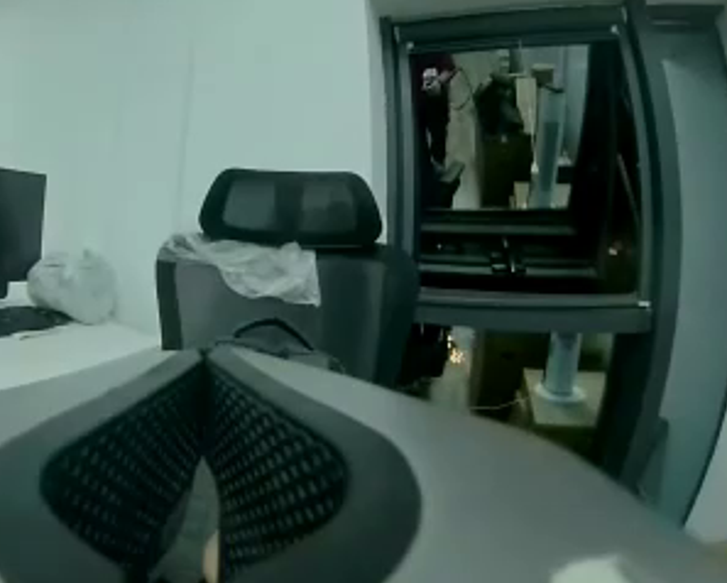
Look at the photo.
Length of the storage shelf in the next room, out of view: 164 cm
Input: Taking the chair at pixel x=290, y=211 as the reference, how far behind it is the spot at pixel x=551, y=241 in depth? Answer in centimeters.
Output: 68.7
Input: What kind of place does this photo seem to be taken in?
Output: It looks like an indoor office or workspace with pale walls and a dark-framed window.
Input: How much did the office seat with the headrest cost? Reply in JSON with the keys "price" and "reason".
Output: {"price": null, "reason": "The photo doesn't show what it cost, so I can't tell."}
Input: How much is the distance from the spot at pixel x=432, y=287 to the chair at pixel x=290, y=211? Answer in centimeters.
Output: 59.3
Input: Find the distance between the spot at pixel x=294, y=231 and the spot at pixel x=314, y=312. Answer in centimeters.
Output: 16.2
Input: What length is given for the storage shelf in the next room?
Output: The storage shelf's length is given as 164 cm.
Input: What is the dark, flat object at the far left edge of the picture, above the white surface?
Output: It looks like part of a computer monitor.
